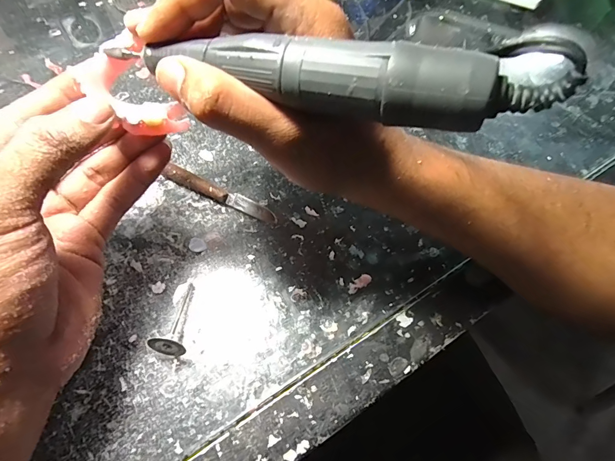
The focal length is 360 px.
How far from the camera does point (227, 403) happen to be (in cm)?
19.9

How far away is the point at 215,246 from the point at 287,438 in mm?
127

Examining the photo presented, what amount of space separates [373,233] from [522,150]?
0.534 feet

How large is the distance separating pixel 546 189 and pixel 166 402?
24.2 cm

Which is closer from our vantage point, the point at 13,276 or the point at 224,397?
the point at 13,276

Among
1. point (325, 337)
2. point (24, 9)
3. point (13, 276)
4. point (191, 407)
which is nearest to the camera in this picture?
point (13, 276)

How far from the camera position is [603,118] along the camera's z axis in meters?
0.34

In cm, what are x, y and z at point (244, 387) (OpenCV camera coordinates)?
(-3.6, 9.0, 20.3)

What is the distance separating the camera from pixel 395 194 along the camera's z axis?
0.19 metres

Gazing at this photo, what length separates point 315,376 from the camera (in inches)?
8.25

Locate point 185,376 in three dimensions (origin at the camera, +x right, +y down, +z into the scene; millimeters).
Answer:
(-70, 84, 203)

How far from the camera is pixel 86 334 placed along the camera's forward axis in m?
0.17

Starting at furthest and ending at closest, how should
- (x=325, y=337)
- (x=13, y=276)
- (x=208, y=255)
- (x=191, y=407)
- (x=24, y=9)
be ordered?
1. (x=24, y=9)
2. (x=208, y=255)
3. (x=325, y=337)
4. (x=191, y=407)
5. (x=13, y=276)

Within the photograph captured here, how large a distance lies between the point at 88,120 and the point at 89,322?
0.09m

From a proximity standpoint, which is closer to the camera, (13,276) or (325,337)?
(13,276)

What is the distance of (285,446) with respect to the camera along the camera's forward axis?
0.19 meters

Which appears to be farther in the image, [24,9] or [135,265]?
[24,9]

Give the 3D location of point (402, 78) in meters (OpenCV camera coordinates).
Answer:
(0.032, -0.051, 0.119)

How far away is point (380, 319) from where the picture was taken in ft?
0.75

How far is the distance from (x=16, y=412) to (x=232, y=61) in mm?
161

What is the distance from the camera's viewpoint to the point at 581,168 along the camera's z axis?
30.2cm

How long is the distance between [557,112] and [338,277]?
27.9cm

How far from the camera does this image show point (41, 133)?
0.449 feet
